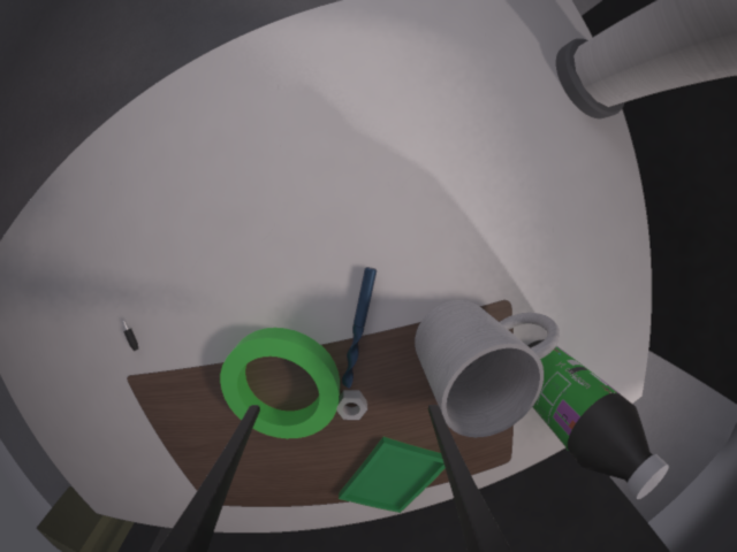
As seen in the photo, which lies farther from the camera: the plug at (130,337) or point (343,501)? Point (343,501).
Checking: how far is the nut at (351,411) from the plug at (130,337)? Roughly 0.244 m.
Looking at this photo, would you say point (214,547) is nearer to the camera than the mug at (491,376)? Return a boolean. False
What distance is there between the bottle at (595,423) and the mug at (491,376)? Roughly 0.102 m.
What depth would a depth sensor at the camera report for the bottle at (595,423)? Roughly 0.151 m.
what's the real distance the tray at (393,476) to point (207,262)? Roughly 0.305 m.
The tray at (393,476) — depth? Roughly 0.299 m.
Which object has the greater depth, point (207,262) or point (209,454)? Point (209,454).
